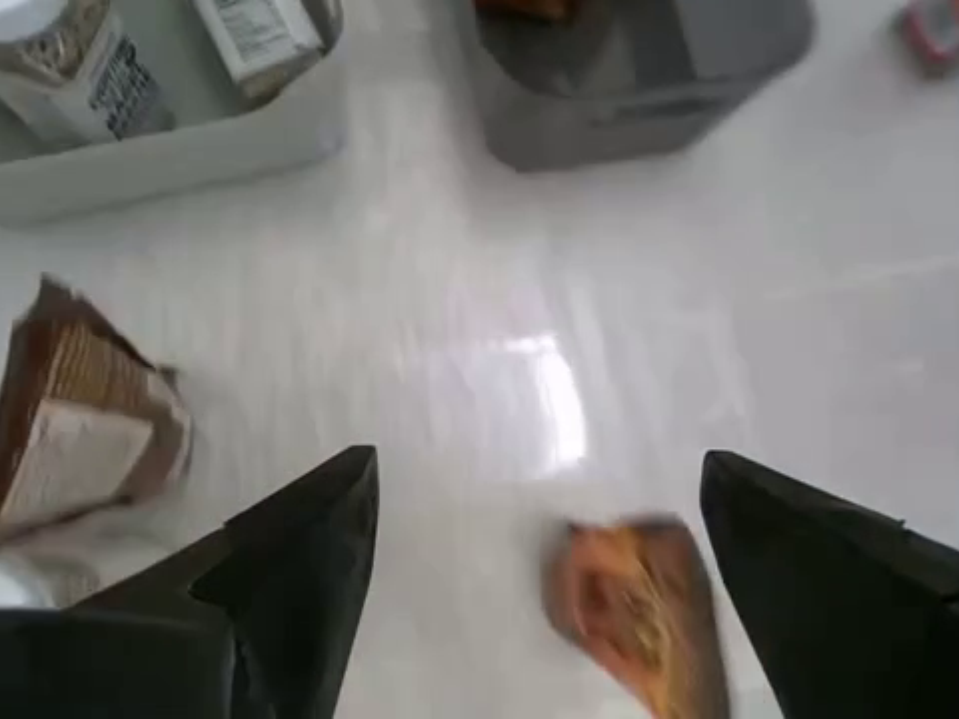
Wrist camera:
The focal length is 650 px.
axial distance tip to the upright taco packet at (78, 432) = 8.8 cm.
gripper lateral delta to the upright taco packet at (78, 432) = Left 14.0 cm.
